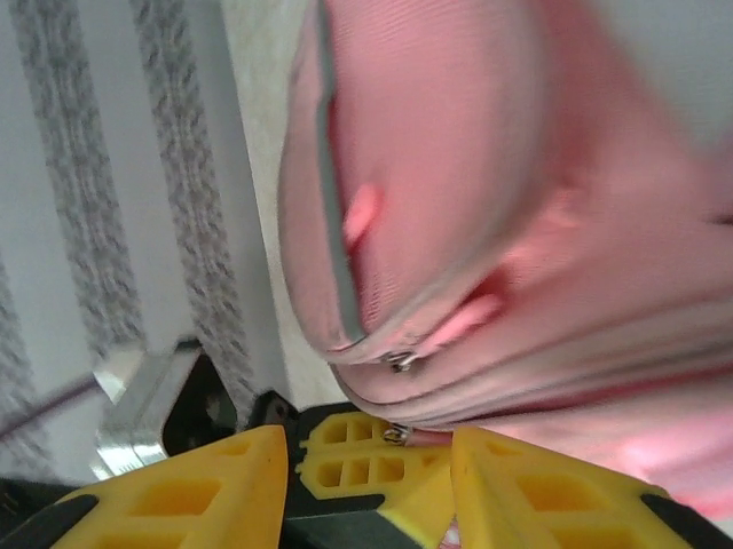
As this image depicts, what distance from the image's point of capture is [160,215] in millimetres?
615

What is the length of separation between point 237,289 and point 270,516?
617mm

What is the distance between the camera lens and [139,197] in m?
0.600

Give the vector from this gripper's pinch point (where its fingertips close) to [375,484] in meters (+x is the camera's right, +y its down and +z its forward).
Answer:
(0.002, 0.039, 0.069)

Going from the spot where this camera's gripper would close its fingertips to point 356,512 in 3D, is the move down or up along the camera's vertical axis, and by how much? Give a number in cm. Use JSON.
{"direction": "down", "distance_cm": 4.5}

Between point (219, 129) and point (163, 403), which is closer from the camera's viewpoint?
point (163, 403)

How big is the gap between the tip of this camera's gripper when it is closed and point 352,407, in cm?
10.4

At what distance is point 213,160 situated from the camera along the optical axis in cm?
64.5

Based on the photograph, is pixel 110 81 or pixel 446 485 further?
pixel 110 81

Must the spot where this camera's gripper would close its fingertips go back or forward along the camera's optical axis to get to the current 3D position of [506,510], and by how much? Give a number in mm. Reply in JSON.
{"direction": "back", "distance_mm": 32}

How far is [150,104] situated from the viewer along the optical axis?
602mm

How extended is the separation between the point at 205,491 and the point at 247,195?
620mm

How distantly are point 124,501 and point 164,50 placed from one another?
2.256 ft

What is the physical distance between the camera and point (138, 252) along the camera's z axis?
1.979ft

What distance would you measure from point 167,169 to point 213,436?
1.772ft

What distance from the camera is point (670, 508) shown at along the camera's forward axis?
0.061m

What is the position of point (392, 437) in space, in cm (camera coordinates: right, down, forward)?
(1.0, 6.2, 17.7)

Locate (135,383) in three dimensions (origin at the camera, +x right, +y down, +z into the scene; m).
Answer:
(-0.079, 0.036, 0.152)

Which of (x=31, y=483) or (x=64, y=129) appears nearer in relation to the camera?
(x=31, y=483)

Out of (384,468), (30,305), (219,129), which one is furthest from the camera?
(219,129)

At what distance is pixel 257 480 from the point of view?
0.229 feet

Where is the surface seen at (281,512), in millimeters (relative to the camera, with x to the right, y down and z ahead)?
(-17, 47, 89)

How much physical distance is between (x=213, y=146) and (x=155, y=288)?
21.7 cm

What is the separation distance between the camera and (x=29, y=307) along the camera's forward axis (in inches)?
21.44

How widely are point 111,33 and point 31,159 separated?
7.57 inches

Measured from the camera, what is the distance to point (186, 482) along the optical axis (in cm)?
7.0

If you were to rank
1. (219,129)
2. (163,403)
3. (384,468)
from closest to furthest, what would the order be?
1. (163,403)
2. (384,468)
3. (219,129)
